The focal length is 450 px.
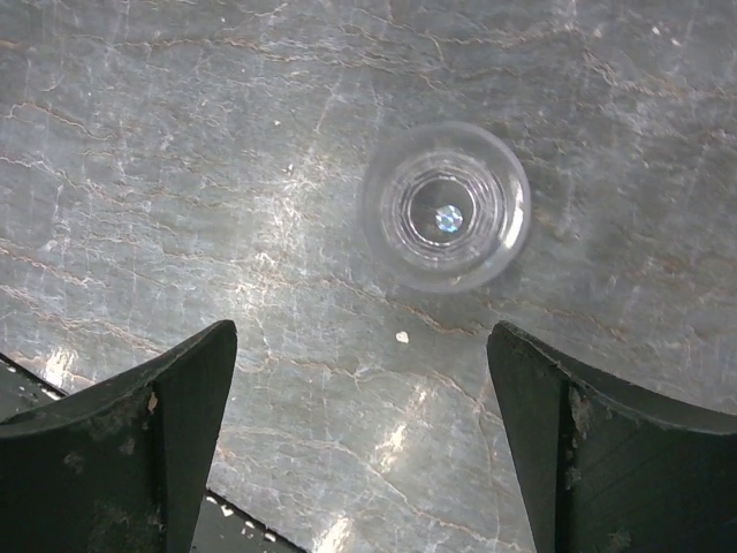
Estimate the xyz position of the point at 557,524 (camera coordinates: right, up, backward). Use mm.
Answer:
(41, -54, -96)

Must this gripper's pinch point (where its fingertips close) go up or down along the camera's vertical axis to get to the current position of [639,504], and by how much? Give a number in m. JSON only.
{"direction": "down", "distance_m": 0.017}

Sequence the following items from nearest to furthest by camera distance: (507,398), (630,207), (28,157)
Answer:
1. (507,398)
2. (630,207)
3. (28,157)

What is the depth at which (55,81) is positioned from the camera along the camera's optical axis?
0.264m

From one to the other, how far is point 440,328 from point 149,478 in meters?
0.177

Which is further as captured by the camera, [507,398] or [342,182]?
[342,182]

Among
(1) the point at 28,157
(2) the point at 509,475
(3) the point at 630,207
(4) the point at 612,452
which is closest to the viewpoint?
(4) the point at 612,452

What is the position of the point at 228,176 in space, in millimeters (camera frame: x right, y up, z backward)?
(-78, 57, -254)

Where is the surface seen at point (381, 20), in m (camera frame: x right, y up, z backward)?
(0.008, 0.132, -0.230)

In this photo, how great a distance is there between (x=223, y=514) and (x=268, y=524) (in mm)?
30

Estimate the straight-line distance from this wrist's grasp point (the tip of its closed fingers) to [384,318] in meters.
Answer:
0.101

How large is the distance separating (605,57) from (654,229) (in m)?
0.088

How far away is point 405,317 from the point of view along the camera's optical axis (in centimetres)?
24.8

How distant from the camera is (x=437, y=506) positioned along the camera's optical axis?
25.9cm

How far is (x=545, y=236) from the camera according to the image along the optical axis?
23.0 cm

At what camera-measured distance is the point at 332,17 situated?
0.767ft

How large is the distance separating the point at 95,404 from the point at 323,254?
17.5 cm

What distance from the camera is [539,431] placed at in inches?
4.16

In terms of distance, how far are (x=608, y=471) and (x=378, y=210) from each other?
0.184m

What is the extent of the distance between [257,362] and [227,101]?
14.9 cm

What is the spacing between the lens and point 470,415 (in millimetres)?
249

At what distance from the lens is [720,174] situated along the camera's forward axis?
21.4 cm

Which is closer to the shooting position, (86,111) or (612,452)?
(612,452)

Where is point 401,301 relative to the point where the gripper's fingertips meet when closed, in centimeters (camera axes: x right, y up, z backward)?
(2.1, 0.5, -9.8)

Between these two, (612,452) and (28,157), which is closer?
(612,452)

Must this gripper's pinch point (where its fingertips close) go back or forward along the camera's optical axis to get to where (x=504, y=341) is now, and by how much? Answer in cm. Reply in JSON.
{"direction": "back", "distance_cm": 1.8}

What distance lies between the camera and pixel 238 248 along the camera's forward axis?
25.8 cm
